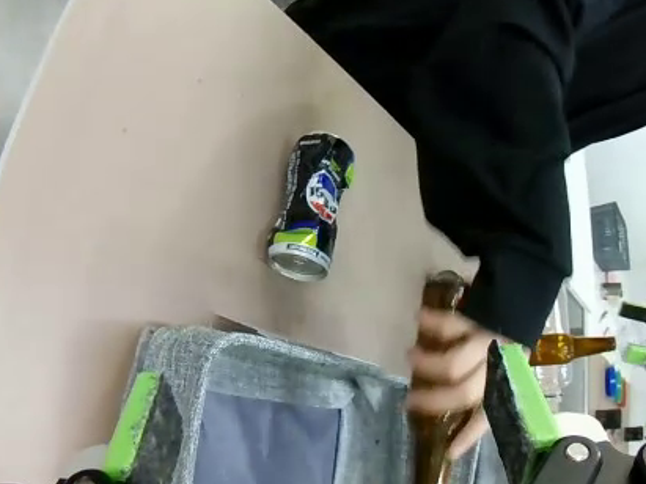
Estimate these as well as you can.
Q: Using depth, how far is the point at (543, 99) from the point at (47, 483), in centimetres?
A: It's about 46.1 centimetres.
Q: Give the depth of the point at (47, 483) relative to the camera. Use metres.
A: 0.309 metres from the camera.
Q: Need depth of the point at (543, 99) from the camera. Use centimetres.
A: I'd estimate 43.1 centimetres.
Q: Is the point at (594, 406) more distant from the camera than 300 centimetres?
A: No.
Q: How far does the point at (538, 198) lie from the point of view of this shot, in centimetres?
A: The camera is 42.3 centimetres from the point at (538, 198).
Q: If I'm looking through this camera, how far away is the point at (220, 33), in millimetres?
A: I'd estimate 495 millimetres.
